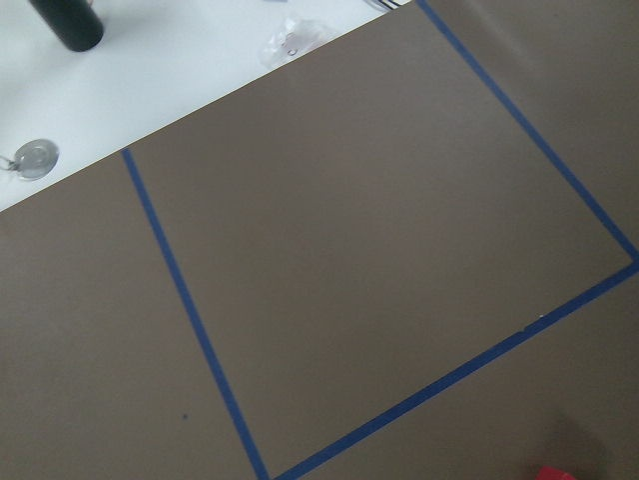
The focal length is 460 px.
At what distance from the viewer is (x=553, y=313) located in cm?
43.8

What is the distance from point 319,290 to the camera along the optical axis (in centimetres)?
47.0

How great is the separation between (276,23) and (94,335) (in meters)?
0.519

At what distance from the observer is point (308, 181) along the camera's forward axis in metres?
0.513

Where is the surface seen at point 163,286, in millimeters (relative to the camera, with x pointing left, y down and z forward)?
(165, 47, 490)

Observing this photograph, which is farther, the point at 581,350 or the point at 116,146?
the point at 116,146

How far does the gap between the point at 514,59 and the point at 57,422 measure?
62.6 centimetres

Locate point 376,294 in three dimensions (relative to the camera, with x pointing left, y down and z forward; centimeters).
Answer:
(-5.7, 5.2, 46.3)

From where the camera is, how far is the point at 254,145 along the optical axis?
53.6cm

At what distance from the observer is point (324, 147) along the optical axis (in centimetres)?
52.5

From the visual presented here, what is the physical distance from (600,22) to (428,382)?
46.3cm

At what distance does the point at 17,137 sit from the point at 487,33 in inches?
26.61

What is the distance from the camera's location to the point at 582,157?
1.596ft

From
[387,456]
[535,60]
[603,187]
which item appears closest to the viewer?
[387,456]

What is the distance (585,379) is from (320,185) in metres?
0.316

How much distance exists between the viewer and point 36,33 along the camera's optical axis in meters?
0.761

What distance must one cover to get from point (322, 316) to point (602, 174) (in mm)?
323

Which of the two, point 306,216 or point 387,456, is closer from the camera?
point 387,456

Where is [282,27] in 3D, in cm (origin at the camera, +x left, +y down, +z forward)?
(5.7, -32.9, 71.0)

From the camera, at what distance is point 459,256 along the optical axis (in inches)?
18.36

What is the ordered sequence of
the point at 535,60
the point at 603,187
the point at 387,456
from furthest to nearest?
1. the point at 535,60
2. the point at 603,187
3. the point at 387,456

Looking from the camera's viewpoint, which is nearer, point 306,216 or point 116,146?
point 306,216

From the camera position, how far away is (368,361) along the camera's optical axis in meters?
0.442
